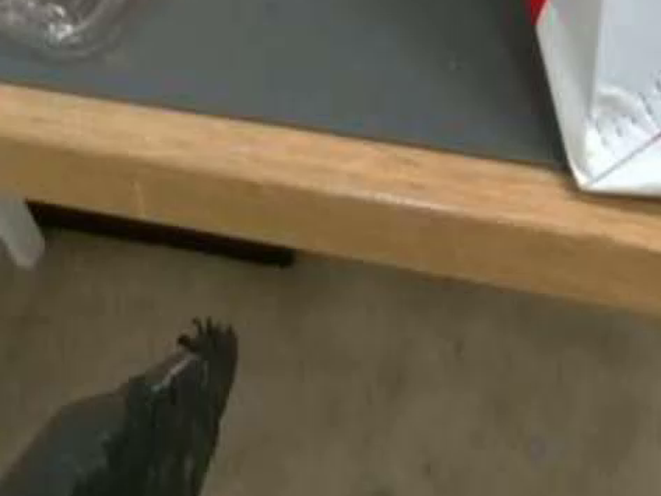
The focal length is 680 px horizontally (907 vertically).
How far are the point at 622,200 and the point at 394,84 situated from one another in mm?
87

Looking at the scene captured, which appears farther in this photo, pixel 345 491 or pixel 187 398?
pixel 345 491

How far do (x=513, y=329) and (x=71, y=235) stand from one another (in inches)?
33.20

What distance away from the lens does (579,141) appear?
197 millimetres

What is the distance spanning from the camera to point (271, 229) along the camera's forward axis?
23.6cm

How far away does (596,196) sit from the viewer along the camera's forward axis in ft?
0.665

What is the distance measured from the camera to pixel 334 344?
1.175 m

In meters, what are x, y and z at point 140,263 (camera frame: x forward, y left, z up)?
(1.351, 0.340, -0.026)

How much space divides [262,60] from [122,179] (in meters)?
0.058

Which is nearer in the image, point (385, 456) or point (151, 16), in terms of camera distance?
point (151, 16)

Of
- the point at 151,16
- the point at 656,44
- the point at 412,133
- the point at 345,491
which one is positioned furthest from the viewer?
the point at 345,491

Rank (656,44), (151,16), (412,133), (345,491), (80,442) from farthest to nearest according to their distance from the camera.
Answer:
(345,491), (151,16), (412,133), (656,44), (80,442)

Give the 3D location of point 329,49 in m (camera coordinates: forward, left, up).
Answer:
(0.264, -0.001, 0.055)

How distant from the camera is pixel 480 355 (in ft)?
3.708

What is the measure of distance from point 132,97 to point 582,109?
0.508 feet

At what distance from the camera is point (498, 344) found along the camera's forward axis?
113.8 cm

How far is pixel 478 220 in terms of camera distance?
20.6cm

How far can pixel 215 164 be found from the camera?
0.234 meters

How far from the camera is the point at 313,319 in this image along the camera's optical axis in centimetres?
121.4

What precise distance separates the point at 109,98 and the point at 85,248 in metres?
1.192

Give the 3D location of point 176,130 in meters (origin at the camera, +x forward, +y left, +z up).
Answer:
(0.245, 0.049, 0.028)

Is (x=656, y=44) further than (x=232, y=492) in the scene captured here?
No

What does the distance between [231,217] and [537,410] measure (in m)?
0.918
